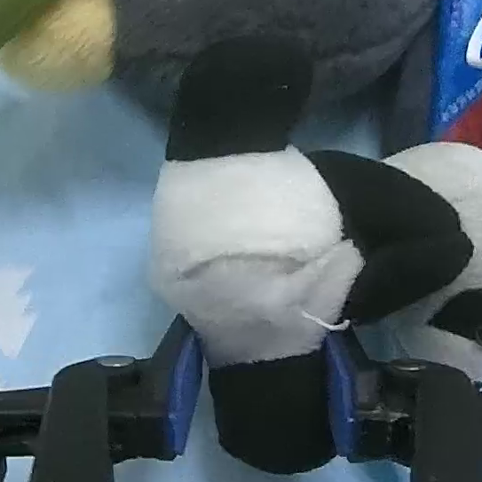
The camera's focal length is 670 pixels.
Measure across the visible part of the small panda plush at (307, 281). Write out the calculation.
Real span ≈ 7.1 cm
Edges: (219, 436), (377, 161)
Span in the image = √((377 − 219)² + (436 − 161)²) = 317 px
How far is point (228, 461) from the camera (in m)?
0.174
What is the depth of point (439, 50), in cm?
22.7
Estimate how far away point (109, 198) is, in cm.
21.7
